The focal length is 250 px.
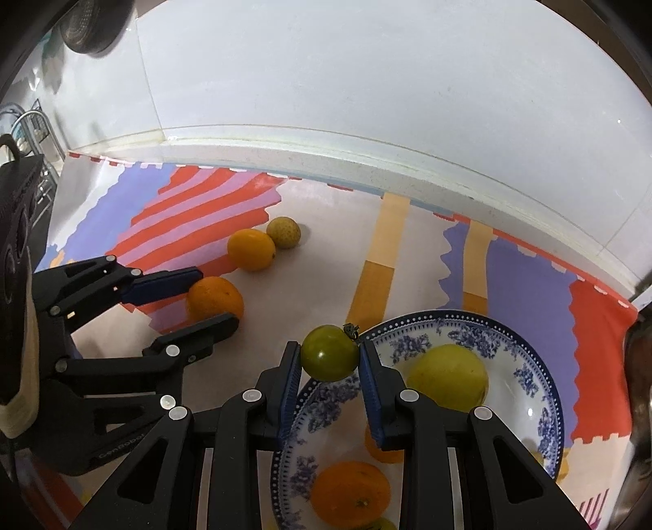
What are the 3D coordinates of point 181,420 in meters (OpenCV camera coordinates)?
(-0.048, 0.045, 0.062)

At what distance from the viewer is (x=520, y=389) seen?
0.442 feet

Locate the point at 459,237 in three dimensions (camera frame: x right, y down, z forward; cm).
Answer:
(12.2, -4.1, 21.1)

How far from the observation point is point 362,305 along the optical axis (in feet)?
0.59

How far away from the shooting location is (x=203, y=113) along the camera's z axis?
215mm

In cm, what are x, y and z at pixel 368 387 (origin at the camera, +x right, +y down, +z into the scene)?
(1.5, 4.1, 9.0)

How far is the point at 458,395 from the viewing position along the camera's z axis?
106 millimetres

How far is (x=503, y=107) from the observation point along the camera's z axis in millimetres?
124

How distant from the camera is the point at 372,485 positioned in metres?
0.09

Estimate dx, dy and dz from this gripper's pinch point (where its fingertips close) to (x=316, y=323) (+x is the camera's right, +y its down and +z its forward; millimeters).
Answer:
(-10, -7, 44)

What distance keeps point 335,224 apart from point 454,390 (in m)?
0.16

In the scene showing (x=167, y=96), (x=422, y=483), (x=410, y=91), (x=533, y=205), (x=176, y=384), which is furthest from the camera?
(x=167, y=96)

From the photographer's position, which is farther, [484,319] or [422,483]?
[484,319]

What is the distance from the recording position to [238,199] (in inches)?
9.43

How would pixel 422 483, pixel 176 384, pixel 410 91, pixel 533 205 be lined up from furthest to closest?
pixel 533 205, pixel 410 91, pixel 176 384, pixel 422 483

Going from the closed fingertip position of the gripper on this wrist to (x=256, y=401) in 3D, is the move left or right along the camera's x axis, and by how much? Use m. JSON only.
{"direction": "left", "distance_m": 0.026}

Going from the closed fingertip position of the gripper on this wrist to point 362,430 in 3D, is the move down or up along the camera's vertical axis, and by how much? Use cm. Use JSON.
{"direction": "down", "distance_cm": 5.2}

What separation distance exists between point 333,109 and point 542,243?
0.794 feet

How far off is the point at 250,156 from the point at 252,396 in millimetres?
243

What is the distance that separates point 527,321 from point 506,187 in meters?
0.12

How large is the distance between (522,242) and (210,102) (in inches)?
14.22

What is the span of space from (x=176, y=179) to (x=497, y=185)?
36.5 centimetres

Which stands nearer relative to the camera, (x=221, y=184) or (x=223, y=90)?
(x=223, y=90)

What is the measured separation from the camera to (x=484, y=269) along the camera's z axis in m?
0.20

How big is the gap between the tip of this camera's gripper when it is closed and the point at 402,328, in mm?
55

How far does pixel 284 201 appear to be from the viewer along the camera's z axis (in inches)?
9.22

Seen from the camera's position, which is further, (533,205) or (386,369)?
(533,205)
